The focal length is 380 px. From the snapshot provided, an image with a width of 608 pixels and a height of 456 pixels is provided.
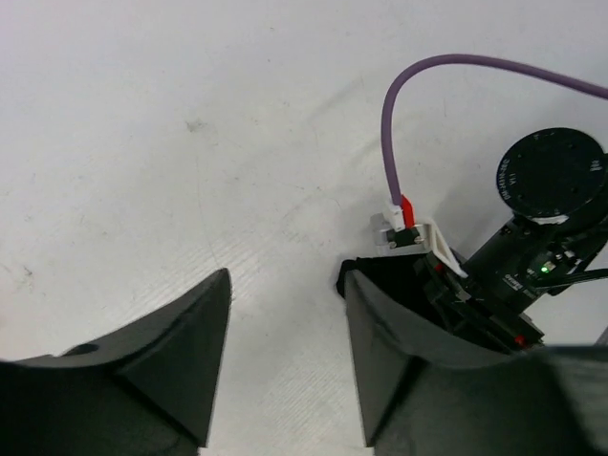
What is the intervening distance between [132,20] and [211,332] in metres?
0.38

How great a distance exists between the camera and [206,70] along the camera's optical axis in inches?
14.92

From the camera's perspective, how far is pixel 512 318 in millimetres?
277

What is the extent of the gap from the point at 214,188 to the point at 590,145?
285 millimetres

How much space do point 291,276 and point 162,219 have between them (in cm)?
12.9

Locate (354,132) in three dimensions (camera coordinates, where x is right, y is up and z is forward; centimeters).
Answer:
(5.3, 10.0, 39.6)

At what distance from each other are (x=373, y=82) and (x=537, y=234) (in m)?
0.24

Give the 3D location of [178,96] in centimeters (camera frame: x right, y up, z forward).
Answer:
(-12.3, 12.9, 36.7)

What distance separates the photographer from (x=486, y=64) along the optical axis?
1.477 feet

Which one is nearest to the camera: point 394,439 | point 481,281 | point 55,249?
point 394,439

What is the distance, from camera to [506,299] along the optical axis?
0.915ft

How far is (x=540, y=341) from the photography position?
285 millimetres

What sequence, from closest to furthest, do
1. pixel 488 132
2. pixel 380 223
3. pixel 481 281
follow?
pixel 481 281, pixel 380 223, pixel 488 132

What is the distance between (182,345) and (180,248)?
26.4 cm

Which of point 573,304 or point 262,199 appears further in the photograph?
point 573,304

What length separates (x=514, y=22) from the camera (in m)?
0.47

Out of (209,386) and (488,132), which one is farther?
(488,132)

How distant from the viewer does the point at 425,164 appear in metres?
0.41

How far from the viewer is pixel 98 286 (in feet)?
1.04

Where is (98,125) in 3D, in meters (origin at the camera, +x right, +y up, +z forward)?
(-0.190, 0.095, 0.346)

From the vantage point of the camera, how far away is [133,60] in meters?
0.36

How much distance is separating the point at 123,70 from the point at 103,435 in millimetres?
383
